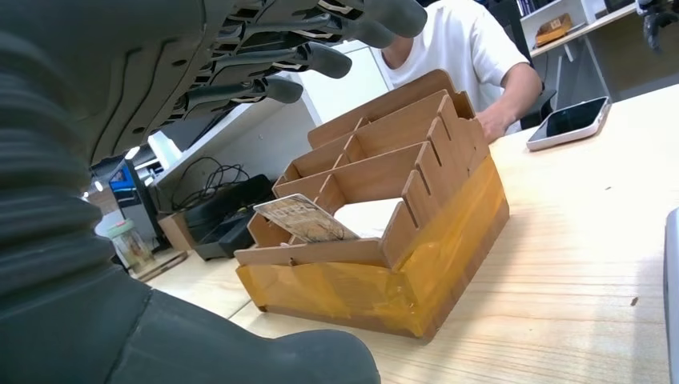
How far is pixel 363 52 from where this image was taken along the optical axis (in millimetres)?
597

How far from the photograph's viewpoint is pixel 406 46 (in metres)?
0.926
